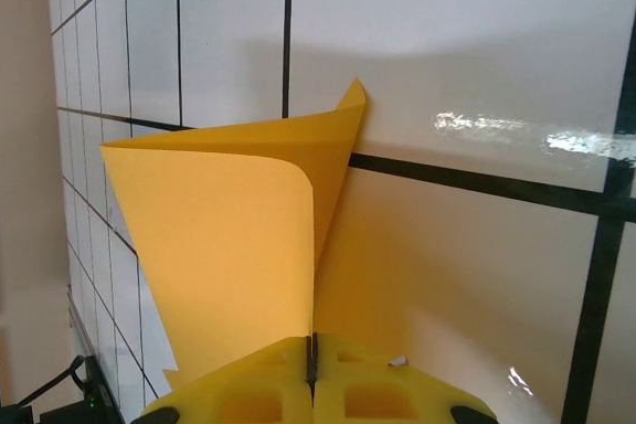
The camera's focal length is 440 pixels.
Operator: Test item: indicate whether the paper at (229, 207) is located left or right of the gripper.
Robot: left
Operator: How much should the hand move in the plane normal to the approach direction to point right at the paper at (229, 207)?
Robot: left: 2.1 cm; up: 2.2 cm
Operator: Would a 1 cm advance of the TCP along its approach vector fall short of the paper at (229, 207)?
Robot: yes
